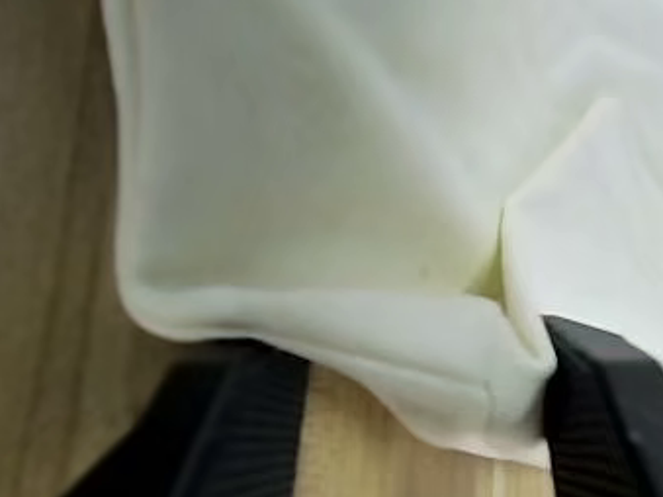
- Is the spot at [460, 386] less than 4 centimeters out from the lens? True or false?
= false
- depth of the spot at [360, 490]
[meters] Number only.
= 0.120
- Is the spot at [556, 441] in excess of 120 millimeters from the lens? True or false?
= false
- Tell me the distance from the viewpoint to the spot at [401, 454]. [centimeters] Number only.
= 11.9
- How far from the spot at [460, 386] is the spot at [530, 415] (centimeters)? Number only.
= 1.0
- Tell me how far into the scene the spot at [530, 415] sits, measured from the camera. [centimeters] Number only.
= 7.7
